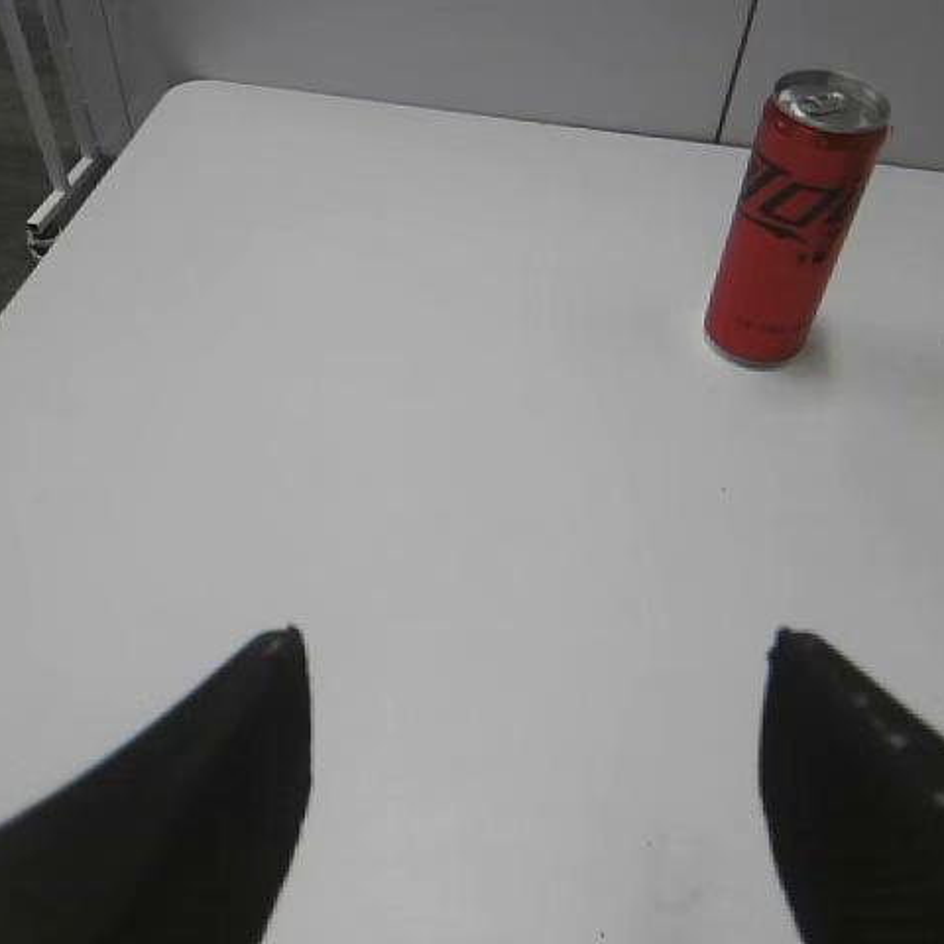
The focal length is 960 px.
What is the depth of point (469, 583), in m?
0.420
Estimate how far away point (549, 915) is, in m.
0.333
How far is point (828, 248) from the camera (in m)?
0.476
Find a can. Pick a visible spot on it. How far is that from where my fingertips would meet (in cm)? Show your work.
Where the fingertips would meet: at (536, 705), depth: about 12.0 cm
Can: at (799, 219), depth: about 46.1 cm
Ahead = object depth - fingertip depth = 46.1 - 12.0 = 34.1 cm
Right of the fingertips: about 13.1 cm
Down from the fingertips: about -14.0 cm
Distance = sqrt(ahead^2 + right^2 + down^2) = sqrt(34.1^2 + 13.1^2 + (-14.0)^2) = 39.1 cm
